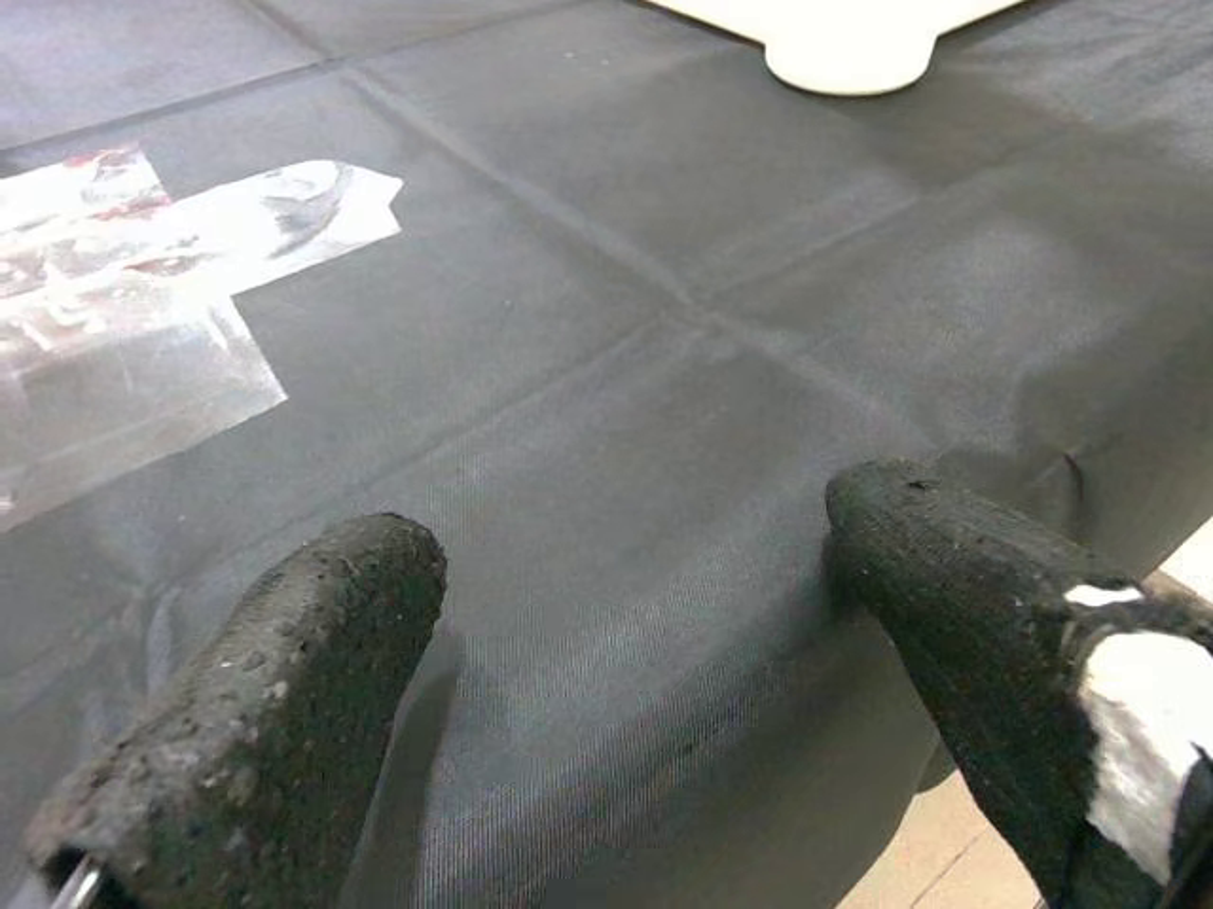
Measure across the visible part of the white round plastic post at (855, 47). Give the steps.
Real size ≈ 5.6 cm
Edge pixels: (766, 47), (933, 47)
Size in the image = 933 − 766 = 167 px
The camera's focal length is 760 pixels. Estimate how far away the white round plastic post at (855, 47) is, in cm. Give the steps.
Distance = focal length × real size / size in the image = 760 × 5.6 / 167 = 25.5 cm
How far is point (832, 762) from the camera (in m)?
0.13
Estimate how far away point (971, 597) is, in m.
0.07
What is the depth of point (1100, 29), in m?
0.27
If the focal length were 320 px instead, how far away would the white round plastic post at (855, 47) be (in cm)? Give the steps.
Distance = focal length × real size / size in the image = 320 × 5.6 / 167 = 10.7 cm
